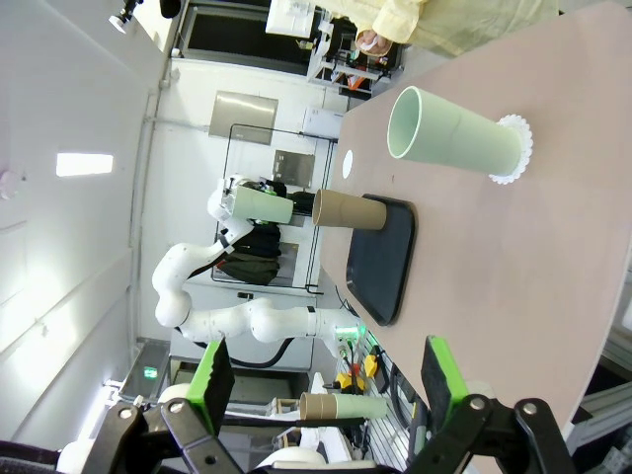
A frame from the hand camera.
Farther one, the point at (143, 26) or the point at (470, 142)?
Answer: point at (143, 26)
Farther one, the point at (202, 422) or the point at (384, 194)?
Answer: point at (384, 194)
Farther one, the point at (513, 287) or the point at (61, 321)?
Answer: point at (61, 321)
